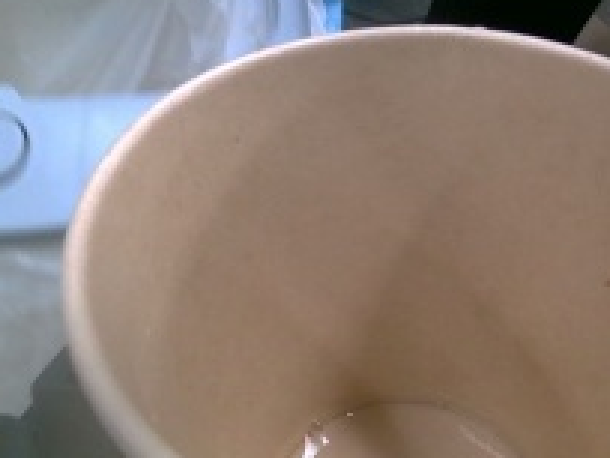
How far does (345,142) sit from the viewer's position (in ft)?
0.333

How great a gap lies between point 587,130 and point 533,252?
0.086 ft

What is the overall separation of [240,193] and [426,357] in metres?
0.072

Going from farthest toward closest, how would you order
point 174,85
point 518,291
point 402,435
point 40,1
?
point 174,85 > point 40,1 > point 402,435 > point 518,291

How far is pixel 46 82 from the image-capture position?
31.8 cm

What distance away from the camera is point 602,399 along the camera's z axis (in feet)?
0.334

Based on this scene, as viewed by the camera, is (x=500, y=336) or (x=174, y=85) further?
(x=174, y=85)

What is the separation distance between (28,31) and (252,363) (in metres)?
0.244

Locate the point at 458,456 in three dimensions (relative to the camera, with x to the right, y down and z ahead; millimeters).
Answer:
(35, 51, 142)

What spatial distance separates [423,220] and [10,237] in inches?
3.49

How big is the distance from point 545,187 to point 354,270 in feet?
0.138

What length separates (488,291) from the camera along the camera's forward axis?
0.406 ft

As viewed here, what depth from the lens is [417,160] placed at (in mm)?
107

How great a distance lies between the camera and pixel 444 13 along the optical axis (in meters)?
1.656

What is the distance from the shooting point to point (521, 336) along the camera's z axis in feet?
0.406

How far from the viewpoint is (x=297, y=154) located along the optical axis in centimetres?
9.9

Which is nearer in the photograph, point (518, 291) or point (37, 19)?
point (518, 291)

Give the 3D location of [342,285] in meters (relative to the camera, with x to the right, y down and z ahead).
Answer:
(0.008, 0.011, 0.128)

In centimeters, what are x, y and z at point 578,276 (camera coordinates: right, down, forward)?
(4.4, 0.8, 10.2)

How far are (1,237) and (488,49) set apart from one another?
0.108 meters

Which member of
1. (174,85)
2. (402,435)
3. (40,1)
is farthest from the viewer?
(174,85)

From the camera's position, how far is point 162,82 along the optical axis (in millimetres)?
319

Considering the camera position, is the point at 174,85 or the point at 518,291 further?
the point at 174,85
